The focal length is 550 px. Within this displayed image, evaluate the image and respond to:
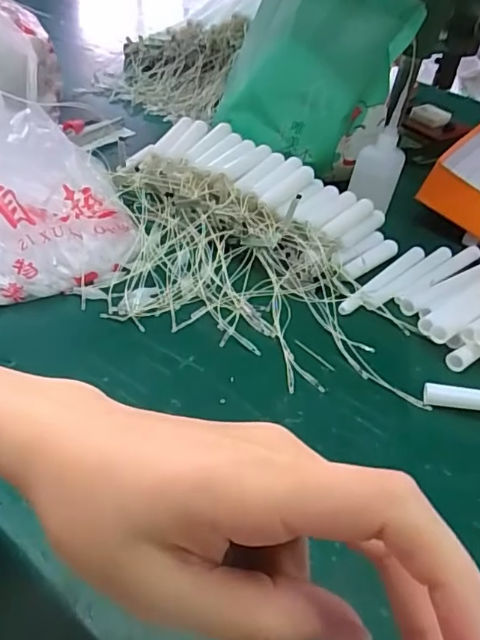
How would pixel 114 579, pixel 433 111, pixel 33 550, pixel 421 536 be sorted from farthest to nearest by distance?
1. pixel 433 111
2. pixel 33 550
3. pixel 114 579
4. pixel 421 536

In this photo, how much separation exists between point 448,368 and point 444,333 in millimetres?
32

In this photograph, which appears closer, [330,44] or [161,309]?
[161,309]

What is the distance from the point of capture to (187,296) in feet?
1.680

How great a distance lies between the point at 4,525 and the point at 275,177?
428 mm

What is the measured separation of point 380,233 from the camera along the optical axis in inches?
24.27

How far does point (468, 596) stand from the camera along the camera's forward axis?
0.404 ft

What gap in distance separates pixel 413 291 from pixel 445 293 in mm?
31

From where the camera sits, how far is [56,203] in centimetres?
52.2

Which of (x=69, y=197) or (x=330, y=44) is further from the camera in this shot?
(x=330, y=44)

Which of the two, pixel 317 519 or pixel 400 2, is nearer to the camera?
pixel 317 519

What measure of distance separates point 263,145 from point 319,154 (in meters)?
0.074

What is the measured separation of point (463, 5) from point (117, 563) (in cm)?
76.1

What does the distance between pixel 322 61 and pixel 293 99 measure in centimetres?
5.5

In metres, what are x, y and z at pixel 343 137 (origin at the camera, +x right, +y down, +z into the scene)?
(0.121, -0.216, 0.646)

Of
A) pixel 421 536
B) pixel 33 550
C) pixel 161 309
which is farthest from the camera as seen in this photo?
pixel 161 309

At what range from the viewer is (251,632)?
0.143m

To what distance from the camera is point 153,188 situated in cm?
59.2

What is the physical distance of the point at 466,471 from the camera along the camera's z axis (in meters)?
0.411

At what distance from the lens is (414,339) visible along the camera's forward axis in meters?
0.509

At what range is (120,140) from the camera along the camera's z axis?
76.5cm

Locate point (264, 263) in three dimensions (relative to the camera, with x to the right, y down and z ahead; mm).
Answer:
(25, -58, 553)

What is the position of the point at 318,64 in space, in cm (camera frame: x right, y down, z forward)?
(8.5, -28.0, 59.6)
